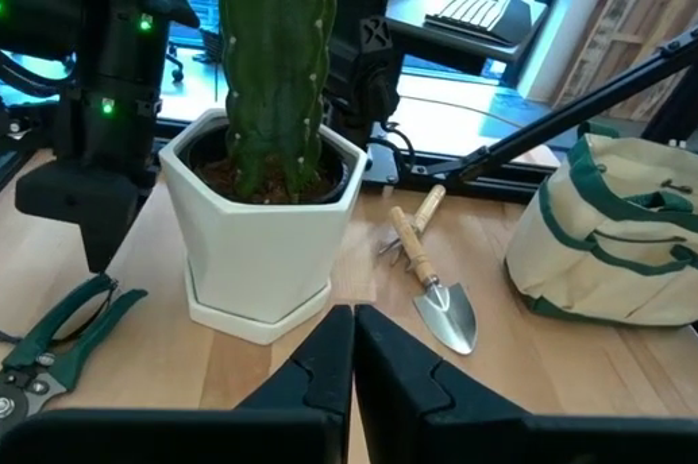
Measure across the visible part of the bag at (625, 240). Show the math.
Actual size ≈ 16.6 cm
Endpoints: (616, 321), (637, 138)
Size in pixels = √((637 - 616)² + (321 - 138)²) = 184 px
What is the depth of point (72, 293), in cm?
34.4
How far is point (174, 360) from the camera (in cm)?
33.0
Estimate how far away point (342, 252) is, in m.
0.45
